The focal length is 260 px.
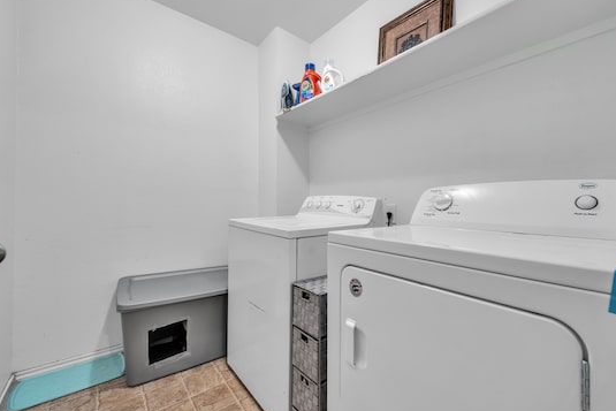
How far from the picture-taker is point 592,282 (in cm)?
41

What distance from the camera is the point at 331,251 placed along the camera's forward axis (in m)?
0.87

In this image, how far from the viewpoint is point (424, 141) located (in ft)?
4.65

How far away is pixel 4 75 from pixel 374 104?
6.35 ft

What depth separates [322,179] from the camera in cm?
212

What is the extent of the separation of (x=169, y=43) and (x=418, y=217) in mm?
2084

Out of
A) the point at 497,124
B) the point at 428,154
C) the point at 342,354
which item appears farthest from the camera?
the point at 428,154

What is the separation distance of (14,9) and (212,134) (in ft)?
3.76

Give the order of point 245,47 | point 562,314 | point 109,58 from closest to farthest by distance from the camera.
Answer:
point 562,314 < point 109,58 < point 245,47

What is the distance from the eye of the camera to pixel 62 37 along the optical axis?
1.61 metres

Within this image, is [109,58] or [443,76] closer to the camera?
[443,76]

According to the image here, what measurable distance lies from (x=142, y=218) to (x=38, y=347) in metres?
0.86

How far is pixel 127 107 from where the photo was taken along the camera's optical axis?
1.79m

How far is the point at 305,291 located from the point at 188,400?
98 centimetres

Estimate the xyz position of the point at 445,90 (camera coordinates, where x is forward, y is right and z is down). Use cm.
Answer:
(132, 72, -61)

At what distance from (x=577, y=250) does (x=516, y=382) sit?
323mm

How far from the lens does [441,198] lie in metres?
1.07

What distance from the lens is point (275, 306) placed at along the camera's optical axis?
3.90 ft

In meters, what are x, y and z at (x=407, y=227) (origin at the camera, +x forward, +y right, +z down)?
(1.07, 0.41, 0.09)

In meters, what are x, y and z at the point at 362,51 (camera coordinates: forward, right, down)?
(1.76, 0.38, -1.07)

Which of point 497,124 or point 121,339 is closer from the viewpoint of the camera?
point 497,124

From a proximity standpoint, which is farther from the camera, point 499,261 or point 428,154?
point 428,154

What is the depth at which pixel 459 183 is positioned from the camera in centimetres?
127
